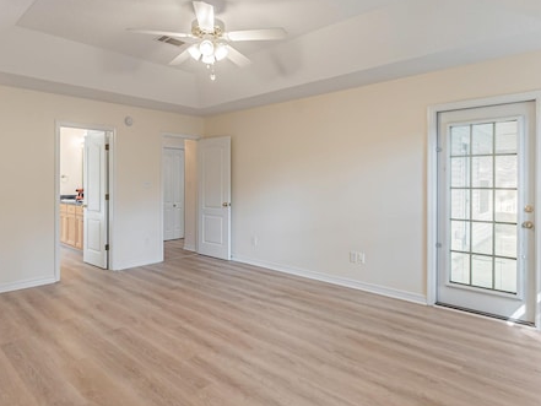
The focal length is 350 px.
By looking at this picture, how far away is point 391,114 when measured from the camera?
420 centimetres

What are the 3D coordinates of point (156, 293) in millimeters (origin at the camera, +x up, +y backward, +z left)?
(-1092, -4118, 1394)

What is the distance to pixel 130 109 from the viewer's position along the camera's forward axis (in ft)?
16.8

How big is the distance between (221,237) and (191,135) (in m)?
1.89

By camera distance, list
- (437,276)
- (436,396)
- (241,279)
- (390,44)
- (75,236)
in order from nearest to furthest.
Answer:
1. (436,396)
2. (390,44)
3. (437,276)
4. (241,279)
5. (75,236)

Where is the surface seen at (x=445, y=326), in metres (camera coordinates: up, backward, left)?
(-1.14, -3.50, -1.60)

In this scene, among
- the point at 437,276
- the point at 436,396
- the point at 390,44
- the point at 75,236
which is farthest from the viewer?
the point at 75,236

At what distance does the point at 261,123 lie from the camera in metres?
5.45

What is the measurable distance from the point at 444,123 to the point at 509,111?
55cm

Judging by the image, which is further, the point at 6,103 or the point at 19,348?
the point at 6,103

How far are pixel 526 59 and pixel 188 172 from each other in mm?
5570

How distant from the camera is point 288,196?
5180mm

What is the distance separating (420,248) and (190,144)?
470 centimetres

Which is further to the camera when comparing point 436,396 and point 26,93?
point 26,93

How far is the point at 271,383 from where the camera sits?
2409 millimetres

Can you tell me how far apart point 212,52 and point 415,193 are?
8.82ft

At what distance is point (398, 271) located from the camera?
4256 millimetres

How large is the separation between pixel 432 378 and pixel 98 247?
467 cm

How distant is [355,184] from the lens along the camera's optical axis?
178 inches

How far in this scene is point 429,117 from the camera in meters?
3.94

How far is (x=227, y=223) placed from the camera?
591 centimetres

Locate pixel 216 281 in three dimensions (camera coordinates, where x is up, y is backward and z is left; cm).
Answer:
(-106, -472, 76)

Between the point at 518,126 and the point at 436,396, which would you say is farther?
the point at 518,126
